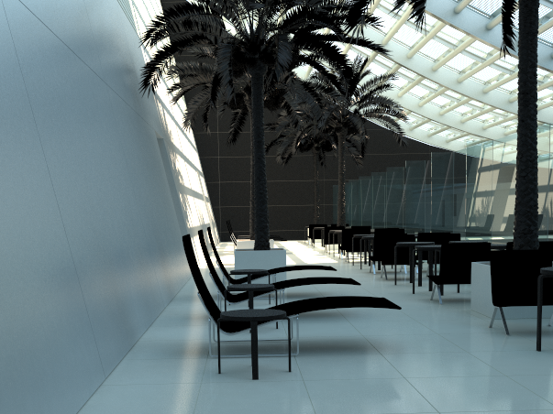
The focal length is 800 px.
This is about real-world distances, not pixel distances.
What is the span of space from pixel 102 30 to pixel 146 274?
4.32 meters

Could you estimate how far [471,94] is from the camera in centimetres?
2823

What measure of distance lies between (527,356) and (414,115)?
1221 inches

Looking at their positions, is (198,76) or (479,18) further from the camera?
(479,18)

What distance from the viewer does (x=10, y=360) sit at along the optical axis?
429cm

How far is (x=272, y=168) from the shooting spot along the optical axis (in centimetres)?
4061

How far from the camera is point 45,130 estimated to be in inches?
266

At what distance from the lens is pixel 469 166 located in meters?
15.5

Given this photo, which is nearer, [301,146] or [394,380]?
[394,380]

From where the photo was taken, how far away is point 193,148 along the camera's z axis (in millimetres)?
35445

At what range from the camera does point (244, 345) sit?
8.09m

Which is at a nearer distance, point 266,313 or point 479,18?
point 266,313

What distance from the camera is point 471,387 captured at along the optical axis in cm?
595

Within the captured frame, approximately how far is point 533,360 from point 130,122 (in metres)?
8.36

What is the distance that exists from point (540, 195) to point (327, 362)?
22.5ft

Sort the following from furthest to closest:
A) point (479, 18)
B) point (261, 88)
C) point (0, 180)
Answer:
1. point (479, 18)
2. point (261, 88)
3. point (0, 180)

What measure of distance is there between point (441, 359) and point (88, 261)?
10.8ft

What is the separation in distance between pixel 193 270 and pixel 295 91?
14359 mm

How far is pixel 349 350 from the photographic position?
7709 mm

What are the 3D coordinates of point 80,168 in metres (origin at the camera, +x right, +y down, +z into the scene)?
(-1.91, -0.36, 7.85)

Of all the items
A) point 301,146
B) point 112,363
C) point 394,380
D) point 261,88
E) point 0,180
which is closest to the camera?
point 0,180

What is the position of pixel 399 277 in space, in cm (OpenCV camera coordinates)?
(249, 145, 1623)

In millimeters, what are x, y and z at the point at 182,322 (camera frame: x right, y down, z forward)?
(-1189, 1455, 9941)
